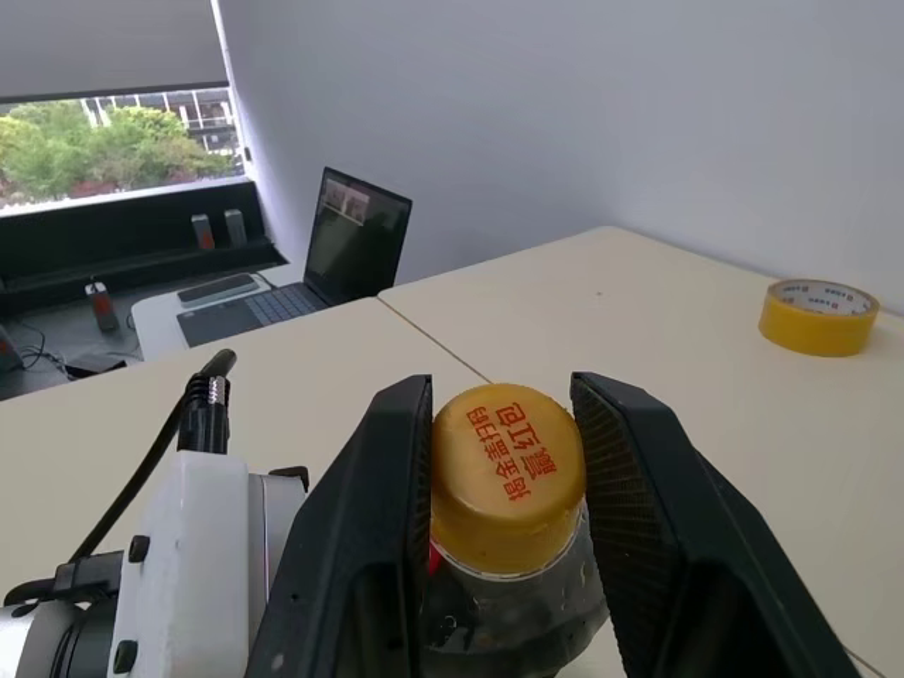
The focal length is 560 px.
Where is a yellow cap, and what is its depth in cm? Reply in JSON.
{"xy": [506, 444], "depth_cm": 8.7}
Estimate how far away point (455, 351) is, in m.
0.497
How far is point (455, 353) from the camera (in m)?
0.493
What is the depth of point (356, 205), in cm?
83.2
